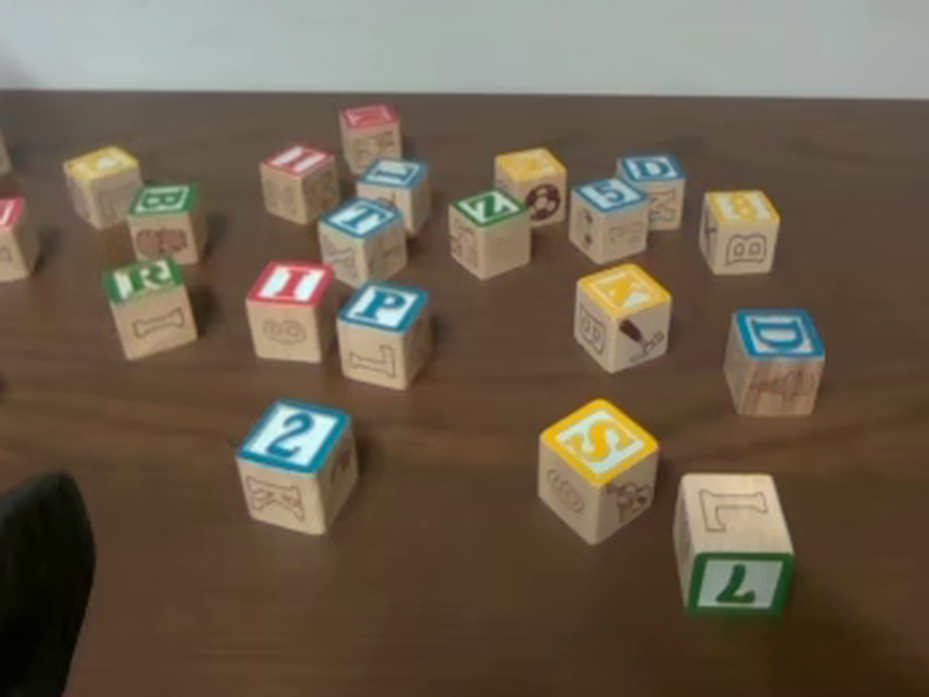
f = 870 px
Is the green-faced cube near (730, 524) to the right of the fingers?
Yep
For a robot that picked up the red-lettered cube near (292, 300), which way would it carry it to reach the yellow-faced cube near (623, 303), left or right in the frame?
Right
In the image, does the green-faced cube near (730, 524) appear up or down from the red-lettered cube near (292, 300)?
Down
